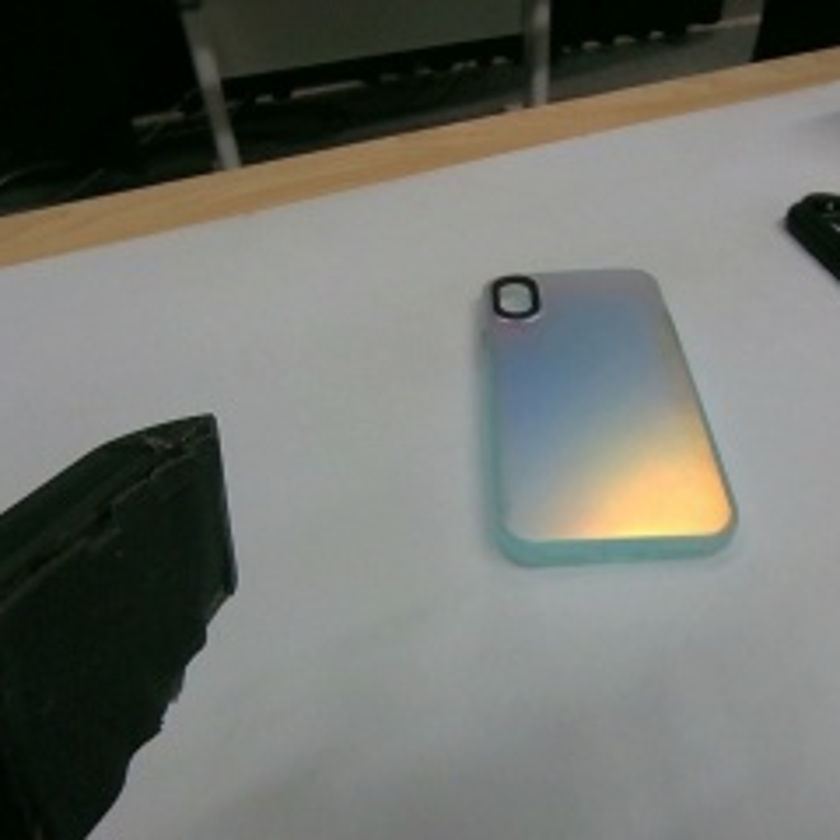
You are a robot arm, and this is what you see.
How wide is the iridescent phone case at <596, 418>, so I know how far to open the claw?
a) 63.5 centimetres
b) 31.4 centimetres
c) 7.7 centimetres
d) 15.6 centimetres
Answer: c
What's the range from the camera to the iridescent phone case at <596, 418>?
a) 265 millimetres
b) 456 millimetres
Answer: a
